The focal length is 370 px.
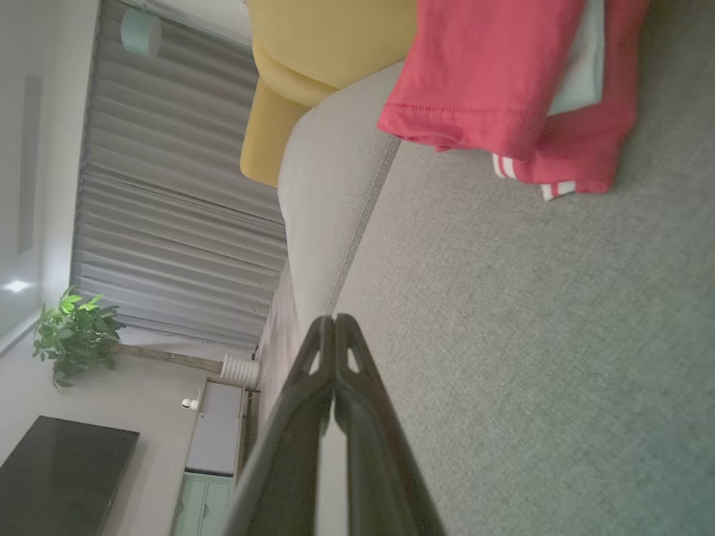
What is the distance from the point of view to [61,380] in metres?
2.774

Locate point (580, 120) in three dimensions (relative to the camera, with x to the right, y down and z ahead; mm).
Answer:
(84, -56, 147)

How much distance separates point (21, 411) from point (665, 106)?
11.836 feet

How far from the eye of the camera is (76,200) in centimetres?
325.5

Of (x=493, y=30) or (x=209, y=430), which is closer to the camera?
(x=493, y=30)

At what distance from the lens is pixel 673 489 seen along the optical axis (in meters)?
0.101

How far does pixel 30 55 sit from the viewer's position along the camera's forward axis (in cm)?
261.1

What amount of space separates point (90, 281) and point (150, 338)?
0.835 metres

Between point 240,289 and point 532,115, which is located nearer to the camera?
point 532,115

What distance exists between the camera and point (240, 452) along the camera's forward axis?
245.6cm

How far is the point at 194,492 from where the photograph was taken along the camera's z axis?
81.08 inches

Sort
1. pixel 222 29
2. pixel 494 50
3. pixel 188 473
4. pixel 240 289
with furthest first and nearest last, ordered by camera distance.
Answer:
1. pixel 240 289
2. pixel 222 29
3. pixel 188 473
4. pixel 494 50

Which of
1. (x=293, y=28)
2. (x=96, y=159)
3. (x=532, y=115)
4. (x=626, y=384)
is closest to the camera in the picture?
(x=626, y=384)

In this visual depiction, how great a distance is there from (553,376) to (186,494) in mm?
2554

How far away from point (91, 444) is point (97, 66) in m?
3.036

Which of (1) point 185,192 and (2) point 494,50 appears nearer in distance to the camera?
(2) point 494,50

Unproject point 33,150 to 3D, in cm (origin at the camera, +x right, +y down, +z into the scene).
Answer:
(-275.1, -100.8, 292.6)

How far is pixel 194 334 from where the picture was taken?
400.6 centimetres

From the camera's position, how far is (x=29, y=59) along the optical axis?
2.607m

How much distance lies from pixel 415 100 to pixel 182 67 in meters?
3.701

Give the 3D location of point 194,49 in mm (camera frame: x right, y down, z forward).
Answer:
(-1392, -1861, 3132)

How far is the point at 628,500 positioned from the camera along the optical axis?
0.110 m

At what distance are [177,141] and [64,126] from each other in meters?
0.932
